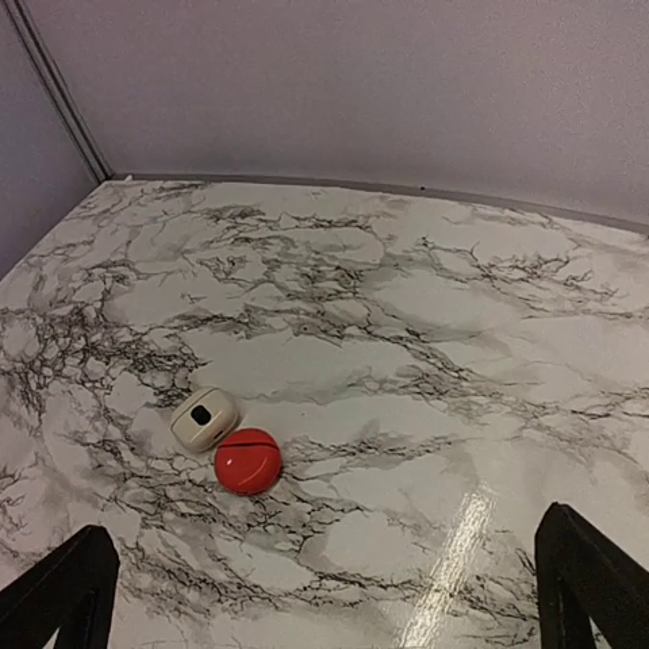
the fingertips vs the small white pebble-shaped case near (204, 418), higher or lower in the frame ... lower
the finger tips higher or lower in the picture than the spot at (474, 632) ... higher
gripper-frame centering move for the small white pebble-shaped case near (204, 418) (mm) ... left: 77; down: 129
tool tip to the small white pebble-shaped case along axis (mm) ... 215
